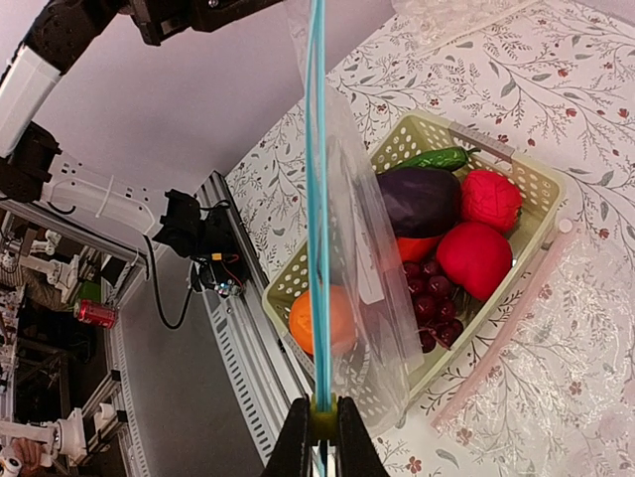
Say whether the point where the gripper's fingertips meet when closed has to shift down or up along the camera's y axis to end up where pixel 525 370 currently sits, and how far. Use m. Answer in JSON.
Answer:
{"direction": "down", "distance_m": 0.080}

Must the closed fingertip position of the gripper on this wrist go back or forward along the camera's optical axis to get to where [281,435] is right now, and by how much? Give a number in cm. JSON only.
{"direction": "back", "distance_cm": 2.2}

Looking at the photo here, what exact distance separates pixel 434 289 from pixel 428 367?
0.100m

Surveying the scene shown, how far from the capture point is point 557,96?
0.344 m

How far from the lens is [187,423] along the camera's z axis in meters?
0.505

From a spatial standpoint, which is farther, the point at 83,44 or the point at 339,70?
the point at 339,70

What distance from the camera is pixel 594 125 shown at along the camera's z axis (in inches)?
11.95

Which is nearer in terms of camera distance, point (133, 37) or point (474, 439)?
point (474, 439)

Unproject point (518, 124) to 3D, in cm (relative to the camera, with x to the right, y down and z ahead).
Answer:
(25.7, -14.4, 36.8)

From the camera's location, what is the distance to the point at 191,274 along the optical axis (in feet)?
2.101

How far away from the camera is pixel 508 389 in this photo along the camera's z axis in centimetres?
27.7

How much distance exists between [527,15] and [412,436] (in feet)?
2.108

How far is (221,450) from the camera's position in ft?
1.450

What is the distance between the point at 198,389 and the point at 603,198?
64.7 centimetres

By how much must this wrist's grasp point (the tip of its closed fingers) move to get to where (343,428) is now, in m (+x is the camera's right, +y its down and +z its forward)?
(0.005, -0.006, -0.020)

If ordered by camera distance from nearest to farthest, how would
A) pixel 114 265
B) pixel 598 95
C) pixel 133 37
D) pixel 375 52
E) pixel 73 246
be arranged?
pixel 598 95 < pixel 133 37 < pixel 375 52 < pixel 114 265 < pixel 73 246

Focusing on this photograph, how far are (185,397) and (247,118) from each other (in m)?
0.571

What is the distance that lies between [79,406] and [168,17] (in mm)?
3454

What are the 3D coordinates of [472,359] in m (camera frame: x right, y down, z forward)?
(0.159, 0.126, 0.310)

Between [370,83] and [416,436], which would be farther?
[370,83]

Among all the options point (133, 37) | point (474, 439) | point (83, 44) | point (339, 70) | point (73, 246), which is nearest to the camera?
point (83, 44)

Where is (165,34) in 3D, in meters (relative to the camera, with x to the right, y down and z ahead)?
(-0.095, -0.125, 0.169)

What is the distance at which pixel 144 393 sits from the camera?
0.611 meters

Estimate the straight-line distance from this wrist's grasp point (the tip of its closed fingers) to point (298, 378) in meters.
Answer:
0.354

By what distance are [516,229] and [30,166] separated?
0.598 meters

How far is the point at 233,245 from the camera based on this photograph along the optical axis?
0.586 meters

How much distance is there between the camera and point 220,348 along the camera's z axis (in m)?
0.521
